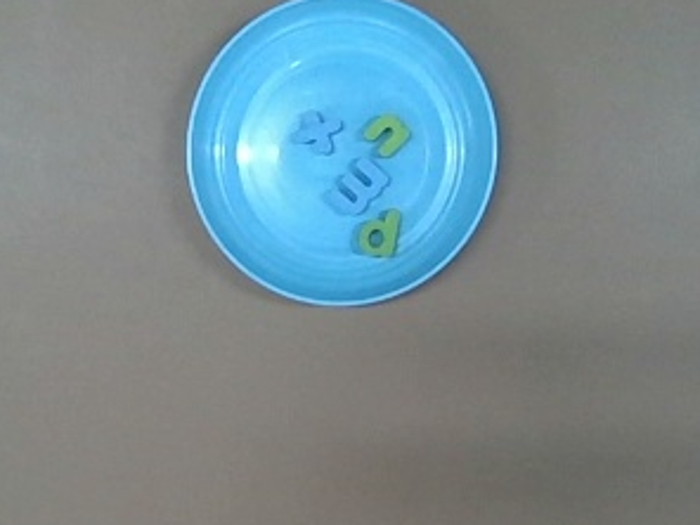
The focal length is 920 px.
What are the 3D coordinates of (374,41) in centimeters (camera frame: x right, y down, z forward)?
(1.4, -14.2, 61.1)

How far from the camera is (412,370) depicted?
2.081ft

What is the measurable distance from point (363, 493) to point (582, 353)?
17.9 cm

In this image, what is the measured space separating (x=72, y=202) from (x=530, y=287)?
1.039 ft

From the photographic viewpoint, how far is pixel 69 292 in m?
0.616

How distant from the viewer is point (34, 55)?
0.608 metres

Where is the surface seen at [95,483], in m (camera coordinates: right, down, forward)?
(-0.179, 0.156, 0.623)

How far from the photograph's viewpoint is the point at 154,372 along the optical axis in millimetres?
623

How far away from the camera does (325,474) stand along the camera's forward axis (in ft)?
2.078

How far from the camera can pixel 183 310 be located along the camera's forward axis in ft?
2.041

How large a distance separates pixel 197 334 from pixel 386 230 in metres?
0.146

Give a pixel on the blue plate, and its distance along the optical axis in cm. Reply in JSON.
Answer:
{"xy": [341, 150], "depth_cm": 61.8}

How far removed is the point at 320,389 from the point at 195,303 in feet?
0.342

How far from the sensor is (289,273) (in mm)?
610

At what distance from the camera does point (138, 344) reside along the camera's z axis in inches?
24.44
